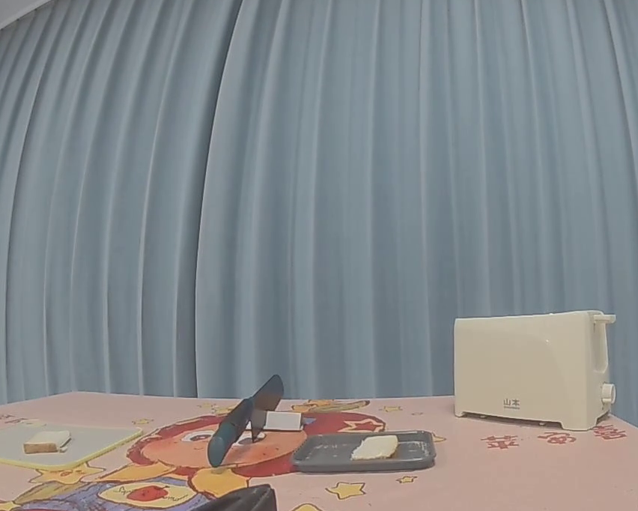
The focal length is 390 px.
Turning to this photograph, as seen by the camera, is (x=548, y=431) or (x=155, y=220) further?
(x=155, y=220)

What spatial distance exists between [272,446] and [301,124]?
4.038 ft

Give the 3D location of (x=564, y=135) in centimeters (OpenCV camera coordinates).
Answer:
(84.4, -46.2, 119.8)

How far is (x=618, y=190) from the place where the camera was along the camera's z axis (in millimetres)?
1110

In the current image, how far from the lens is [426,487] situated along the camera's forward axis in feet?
1.01

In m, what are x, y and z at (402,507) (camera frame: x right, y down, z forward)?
(0.056, 0.206, 0.278)

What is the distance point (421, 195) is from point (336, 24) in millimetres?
841

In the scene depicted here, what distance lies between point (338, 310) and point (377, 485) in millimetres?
997

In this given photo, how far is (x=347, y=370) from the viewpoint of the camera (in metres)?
1.28

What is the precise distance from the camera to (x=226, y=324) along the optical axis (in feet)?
4.70

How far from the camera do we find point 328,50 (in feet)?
4.97

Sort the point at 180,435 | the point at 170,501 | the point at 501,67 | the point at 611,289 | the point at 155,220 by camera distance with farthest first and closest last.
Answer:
the point at 155,220 > the point at 501,67 > the point at 611,289 > the point at 180,435 > the point at 170,501

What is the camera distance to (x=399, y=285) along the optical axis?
1272mm

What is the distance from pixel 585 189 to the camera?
1143 millimetres

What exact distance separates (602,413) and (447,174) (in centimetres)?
102.4

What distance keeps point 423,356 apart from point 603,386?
81.3cm

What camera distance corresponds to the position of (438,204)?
1.29 m

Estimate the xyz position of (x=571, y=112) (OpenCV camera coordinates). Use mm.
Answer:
(882, -566, 1201)

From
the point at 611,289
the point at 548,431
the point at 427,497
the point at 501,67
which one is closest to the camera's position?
the point at 427,497

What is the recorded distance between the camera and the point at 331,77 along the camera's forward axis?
4.880 ft

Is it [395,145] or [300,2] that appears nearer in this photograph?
[395,145]

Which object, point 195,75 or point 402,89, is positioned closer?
point 402,89

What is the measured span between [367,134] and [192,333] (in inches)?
37.39
